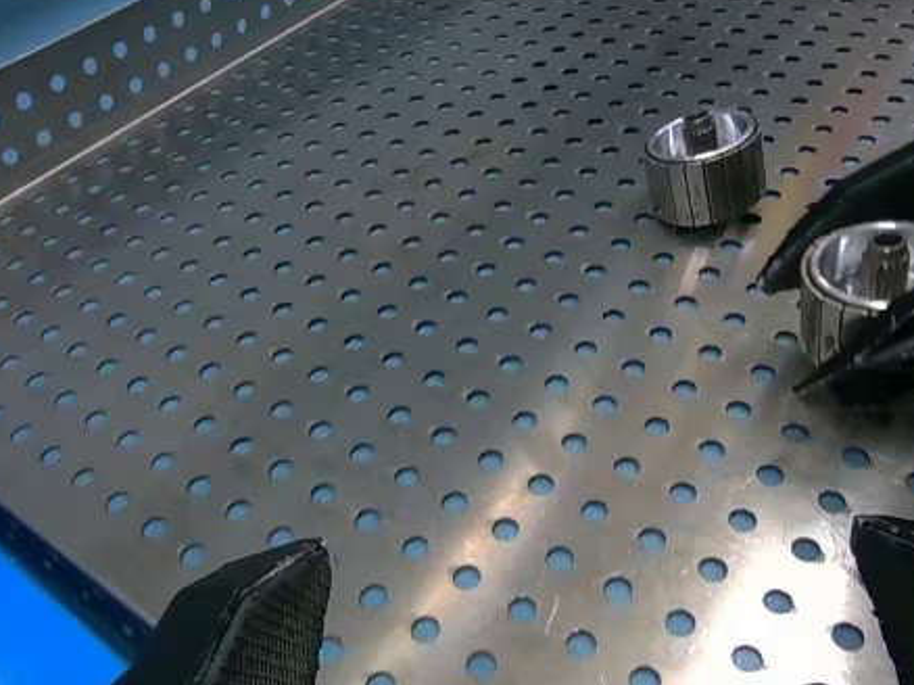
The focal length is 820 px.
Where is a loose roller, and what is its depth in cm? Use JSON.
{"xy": [706, 159], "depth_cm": 24.3}
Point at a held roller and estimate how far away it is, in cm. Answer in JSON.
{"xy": [881, 272], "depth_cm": 18.1}
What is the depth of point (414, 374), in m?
0.236
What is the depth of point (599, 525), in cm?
19.6
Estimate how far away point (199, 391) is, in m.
0.243
